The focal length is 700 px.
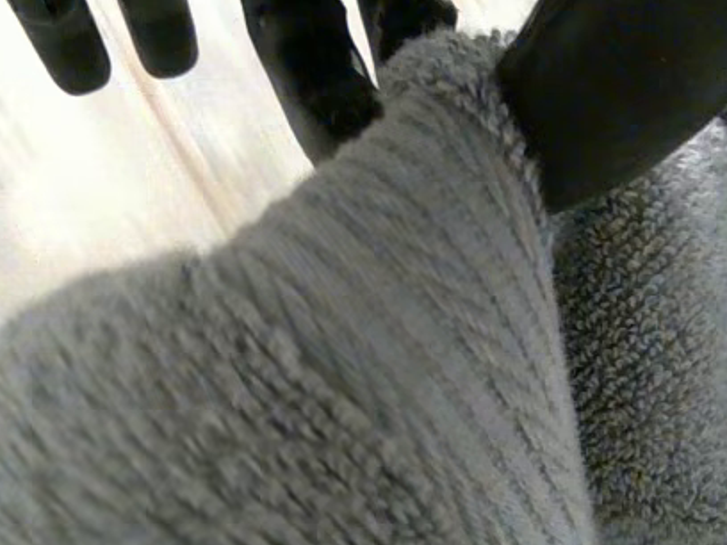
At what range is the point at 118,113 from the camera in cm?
69.8

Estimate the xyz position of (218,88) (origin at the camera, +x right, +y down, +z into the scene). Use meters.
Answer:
(-0.152, -0.194, 0.738)

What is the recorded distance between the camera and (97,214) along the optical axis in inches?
25.36

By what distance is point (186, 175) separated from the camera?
68.6 centimetres

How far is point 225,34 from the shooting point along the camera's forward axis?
77.1 cm

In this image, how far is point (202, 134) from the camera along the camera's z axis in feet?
2.334

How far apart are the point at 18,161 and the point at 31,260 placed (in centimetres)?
10.5

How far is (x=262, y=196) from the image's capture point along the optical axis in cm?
69.6

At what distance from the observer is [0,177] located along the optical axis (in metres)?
0.635

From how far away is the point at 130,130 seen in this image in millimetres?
692

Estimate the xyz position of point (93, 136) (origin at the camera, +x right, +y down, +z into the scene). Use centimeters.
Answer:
(-26.1, -13.2, 67.9)

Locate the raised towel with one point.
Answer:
(250,463)
